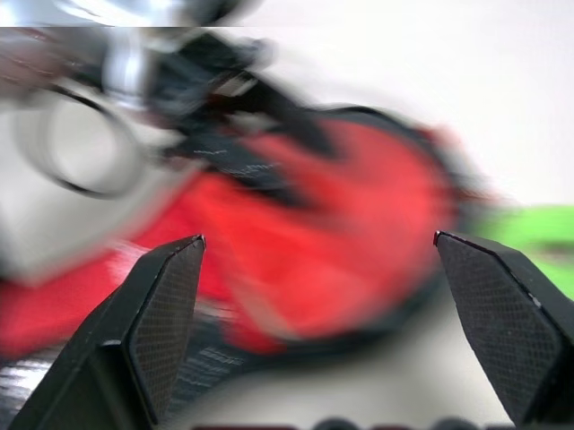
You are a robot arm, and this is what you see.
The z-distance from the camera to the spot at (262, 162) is 19.8 centimetres.
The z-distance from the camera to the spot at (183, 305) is 8.5 centimetres.
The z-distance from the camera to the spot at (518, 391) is 6.8 centimetres.
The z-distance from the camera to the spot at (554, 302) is 6.4 centimetres.
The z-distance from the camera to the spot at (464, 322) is 9.0 centimetres.
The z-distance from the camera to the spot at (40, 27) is 19.3 centimetres.
